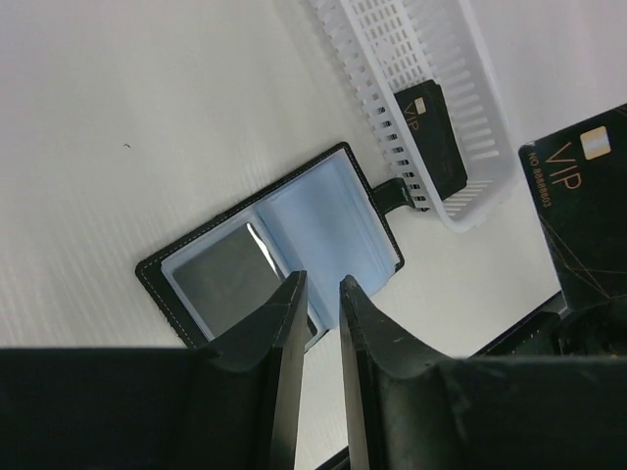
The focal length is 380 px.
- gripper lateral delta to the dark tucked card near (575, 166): 10 centimetres right
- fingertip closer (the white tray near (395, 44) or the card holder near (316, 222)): the card holder
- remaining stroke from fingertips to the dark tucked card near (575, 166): 4 centimetres
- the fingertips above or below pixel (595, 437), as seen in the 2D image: above
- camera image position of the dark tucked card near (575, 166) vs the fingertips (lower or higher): higher
